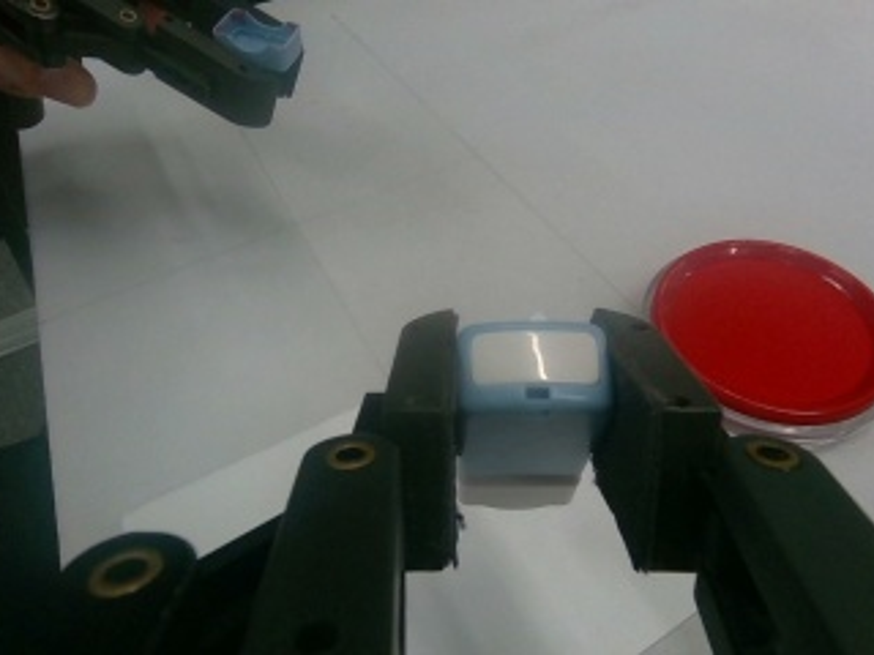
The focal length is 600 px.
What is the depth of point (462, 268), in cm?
23.8
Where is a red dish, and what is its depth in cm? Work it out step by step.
Pixel: (777, 323)
Edge pixels: (711, 245), (854, 417)
Span in the image = √((854 - 711)² + (417 - 245)²) = 224 px
Real span ≈ 7.5 cm
Depth = focal length × real span / span in the image = 600 × 7.5 / 224 = 20.1 cm
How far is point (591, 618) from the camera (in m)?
0.152
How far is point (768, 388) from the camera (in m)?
0.179
